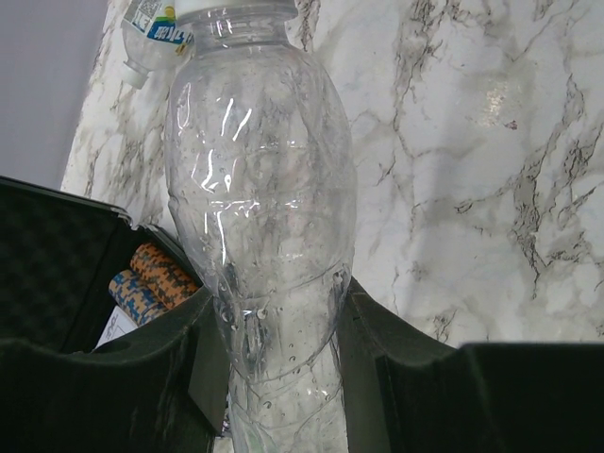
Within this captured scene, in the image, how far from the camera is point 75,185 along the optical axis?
0.558 metres

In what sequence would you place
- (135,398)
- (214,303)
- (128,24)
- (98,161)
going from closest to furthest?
(135,398)
(214,303)
(128,24)
(98,161)

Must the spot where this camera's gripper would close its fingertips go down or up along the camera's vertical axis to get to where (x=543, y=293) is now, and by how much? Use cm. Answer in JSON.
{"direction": "down", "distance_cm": 2.5}

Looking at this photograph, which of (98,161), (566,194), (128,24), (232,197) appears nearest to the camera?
(232,197)

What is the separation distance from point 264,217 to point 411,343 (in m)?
0.042

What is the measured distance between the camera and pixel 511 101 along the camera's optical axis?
27.5cm

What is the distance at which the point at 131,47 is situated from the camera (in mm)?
428

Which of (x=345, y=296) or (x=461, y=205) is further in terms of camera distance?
(x=461, y=205)

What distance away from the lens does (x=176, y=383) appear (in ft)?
0.230

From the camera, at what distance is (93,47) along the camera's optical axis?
1.870 feet

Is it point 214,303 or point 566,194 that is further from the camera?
point 566,194

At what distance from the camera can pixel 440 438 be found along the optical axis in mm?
42

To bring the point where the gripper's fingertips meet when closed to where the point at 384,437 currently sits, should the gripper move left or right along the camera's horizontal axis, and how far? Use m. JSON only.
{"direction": "right", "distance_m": 0.020}

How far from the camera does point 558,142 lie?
0.846ft

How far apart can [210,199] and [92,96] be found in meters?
0.596

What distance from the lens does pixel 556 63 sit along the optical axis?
0.263 meters

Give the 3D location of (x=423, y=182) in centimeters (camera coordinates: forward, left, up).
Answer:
(30.2, -9.7, 4.0)

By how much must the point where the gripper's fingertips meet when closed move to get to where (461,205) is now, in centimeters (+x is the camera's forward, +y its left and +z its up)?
(13.7, -12.8, 3.9)

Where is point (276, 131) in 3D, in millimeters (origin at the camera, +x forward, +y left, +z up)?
(85, 7, 23)

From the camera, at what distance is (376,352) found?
0.226 feet

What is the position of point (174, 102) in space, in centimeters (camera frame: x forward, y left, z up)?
(9.4, 3.3, 3.3)

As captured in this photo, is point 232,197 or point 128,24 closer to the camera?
point 232,197

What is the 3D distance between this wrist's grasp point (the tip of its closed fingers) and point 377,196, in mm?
191

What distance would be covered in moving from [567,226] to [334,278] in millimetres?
228

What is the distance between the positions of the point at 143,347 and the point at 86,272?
1.384 feet

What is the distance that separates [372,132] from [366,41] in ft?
0.289
